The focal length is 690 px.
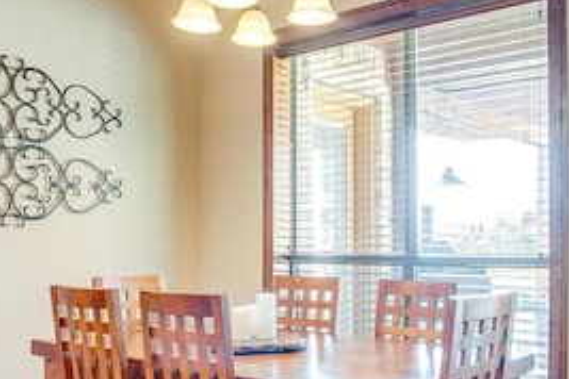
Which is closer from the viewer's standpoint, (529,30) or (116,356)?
(116,356)

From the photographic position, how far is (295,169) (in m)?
4.16

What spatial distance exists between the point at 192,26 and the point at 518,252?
5.69 ft

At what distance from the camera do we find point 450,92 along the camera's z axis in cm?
342

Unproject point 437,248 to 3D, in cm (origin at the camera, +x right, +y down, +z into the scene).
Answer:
(79, 30, 342)

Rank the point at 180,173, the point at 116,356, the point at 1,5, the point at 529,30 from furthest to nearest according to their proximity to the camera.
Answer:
the point at 180,173, the point at 1,5, the point at 529,30, the point at 116,356

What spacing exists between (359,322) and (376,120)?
1.11 meters

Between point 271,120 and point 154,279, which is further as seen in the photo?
point 271,120

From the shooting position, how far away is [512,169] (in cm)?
317

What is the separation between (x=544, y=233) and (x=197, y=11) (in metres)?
1.75

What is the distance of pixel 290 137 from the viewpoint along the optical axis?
13.8 feet

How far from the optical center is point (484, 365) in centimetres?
191

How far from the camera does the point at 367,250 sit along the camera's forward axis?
12.2 ft

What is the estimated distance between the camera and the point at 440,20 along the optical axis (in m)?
3.46

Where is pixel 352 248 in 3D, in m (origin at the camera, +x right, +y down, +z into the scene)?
(0.39, 0.33, 3.80)

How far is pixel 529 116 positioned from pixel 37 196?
252cm

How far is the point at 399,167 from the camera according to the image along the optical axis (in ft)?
11.7

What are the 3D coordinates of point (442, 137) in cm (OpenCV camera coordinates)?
(80, -26, 344)

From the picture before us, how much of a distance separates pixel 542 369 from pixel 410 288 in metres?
0.75

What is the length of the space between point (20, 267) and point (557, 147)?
271 centimetres

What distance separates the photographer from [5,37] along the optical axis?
374 cm

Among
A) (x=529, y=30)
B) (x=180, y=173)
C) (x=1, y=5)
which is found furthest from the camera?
(x=180, y=173)

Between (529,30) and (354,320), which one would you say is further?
(354,320)
